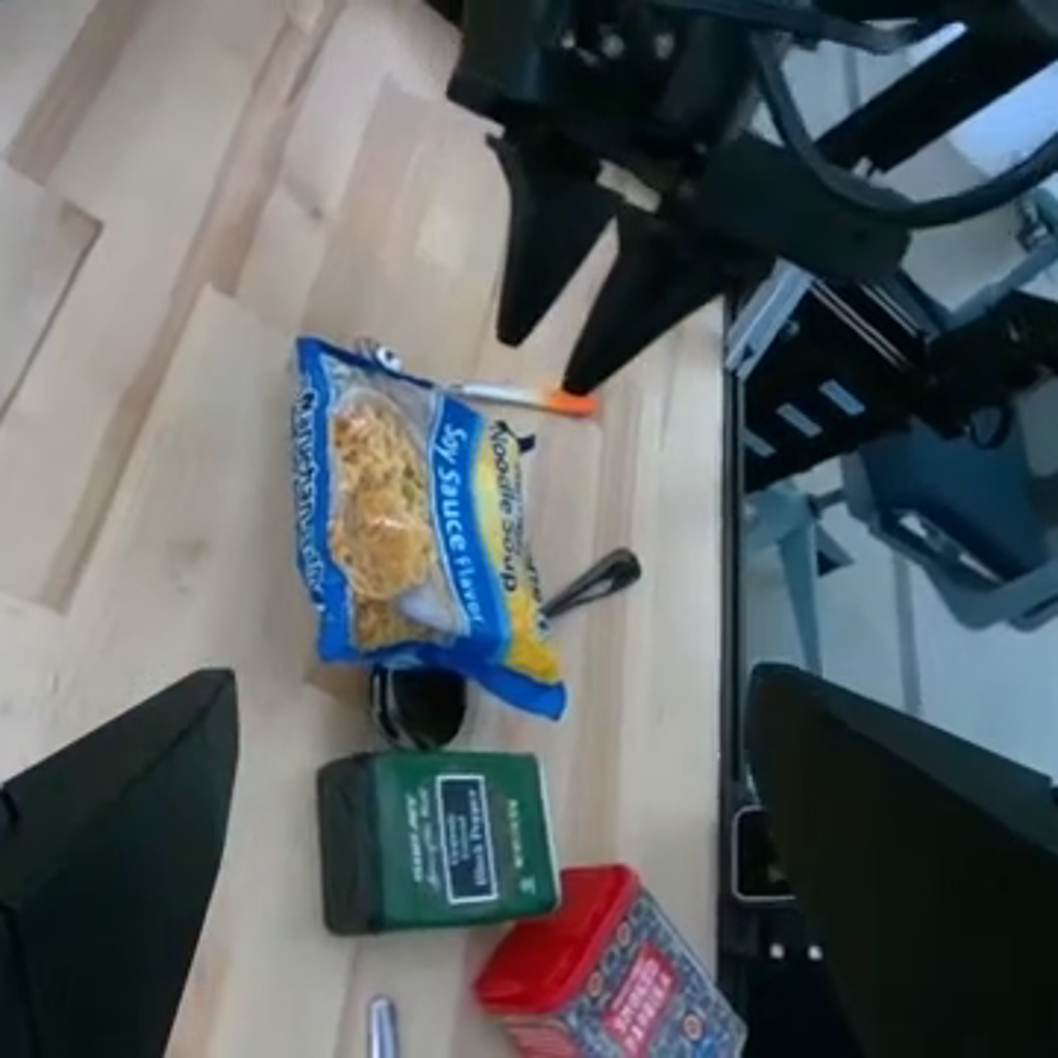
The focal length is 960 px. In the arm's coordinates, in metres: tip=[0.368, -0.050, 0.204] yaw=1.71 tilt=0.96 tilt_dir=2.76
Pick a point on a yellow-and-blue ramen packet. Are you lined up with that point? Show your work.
Yellow-and-blue ramen packet: at (415, 568)
Spot straight below the gripper: (7, 870)
Offset right in the image ≈ 0.111 m
Offset up in the image ≈ 0.105 m
Image right, in the arm's axes = (cos(yaw), sin(yaw)) = (cos(1.71), sin(1.71)) = (-0.139, 0.990)
Image up, in the arm's axes = (-sin(yaw), cos(yaw)) = (-0.990, -0.139)
Move = offset right × image right + offset up × image up = 0.111 × (-0.139, 0.990) + 0.105 × (-0.990, -0.139) = (-0.119, 0.095) m
Goal = tip + move = (0.368, -0.050) + (-0.119, 0.095) = (0.249, 0.045) m
Length of the move = √((-0.119)² + 0.095²) = 0.152 m
Lined up (within 0.02 m)? 0.152 ≥ 0.02, so no
